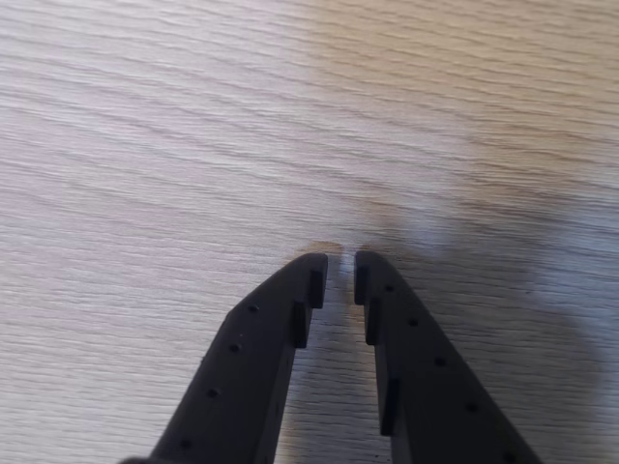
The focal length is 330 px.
pixel <327, 418> z-depth ... 12.8 cm
distance from pixel <94, 201> to pixel <300, 179> ... 6.8 cm
pixel <75, 403> camera range ... 12.5 cm
pixel <442, 160> depth estimate ... 10.9 cm
pixel <94, 201> z-depth ... 11.1 cm
